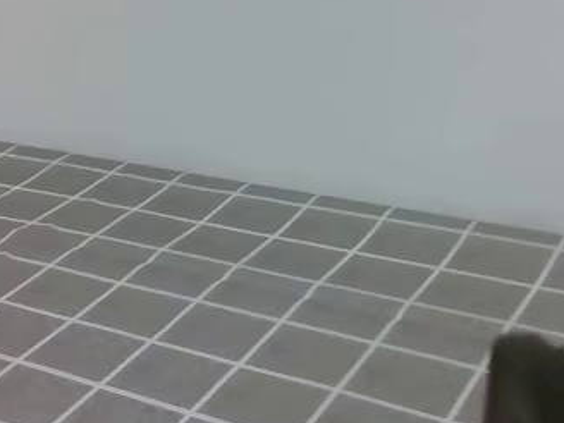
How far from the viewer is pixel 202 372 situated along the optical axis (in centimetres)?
45.3

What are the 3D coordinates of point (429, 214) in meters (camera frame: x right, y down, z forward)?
(0.081, 0.001, 0.584)

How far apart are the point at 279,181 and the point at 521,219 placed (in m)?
0.147

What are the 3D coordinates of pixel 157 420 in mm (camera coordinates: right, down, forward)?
(-50, 85, 423)

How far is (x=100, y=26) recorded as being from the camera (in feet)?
2.143

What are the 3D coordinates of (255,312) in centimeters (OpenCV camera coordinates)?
(-1.3, 4.8, 49.6)

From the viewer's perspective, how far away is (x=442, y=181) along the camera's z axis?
579 millimetres

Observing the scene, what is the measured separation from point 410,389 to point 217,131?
259 mm

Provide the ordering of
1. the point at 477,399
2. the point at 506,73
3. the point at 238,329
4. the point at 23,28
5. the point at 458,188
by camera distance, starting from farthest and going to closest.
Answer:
the point at 23,28
the point at 458,188
the point at 506,73
the point at 238,329
the point at 477,399

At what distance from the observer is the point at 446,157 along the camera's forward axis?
572 millimetres

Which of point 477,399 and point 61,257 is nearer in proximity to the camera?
point 477,399

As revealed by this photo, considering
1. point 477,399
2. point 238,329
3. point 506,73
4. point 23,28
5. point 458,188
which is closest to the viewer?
point 477,399

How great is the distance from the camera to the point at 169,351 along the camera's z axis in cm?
46.9

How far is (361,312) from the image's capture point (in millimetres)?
492

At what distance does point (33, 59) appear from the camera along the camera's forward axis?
0.693 m

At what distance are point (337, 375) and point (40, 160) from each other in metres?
0.333

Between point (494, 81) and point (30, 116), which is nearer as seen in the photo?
point (494, 81)

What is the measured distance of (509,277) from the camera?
0.514m

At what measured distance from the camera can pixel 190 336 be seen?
480 mm

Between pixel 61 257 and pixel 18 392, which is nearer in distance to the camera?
pixel 18 392

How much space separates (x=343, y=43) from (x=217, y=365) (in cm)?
20.7

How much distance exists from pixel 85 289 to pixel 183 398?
0.116 metres

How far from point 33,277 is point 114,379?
0.116 meters
